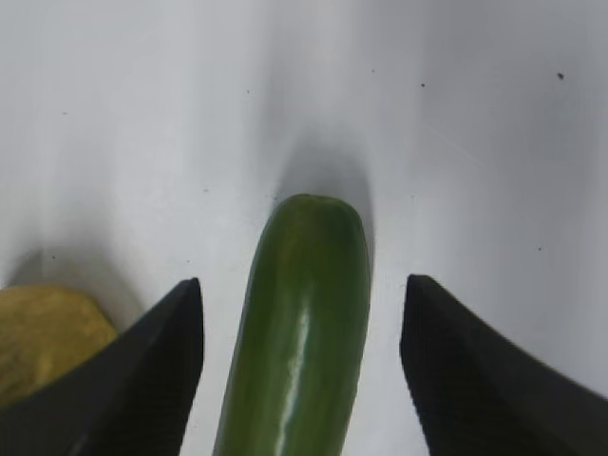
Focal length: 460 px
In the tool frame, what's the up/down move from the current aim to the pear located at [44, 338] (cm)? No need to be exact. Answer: 3 cm down
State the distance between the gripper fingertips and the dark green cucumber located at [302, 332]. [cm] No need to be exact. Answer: 3 cm
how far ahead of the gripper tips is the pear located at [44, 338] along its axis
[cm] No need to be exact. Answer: 3 cm
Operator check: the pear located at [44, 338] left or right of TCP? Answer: left
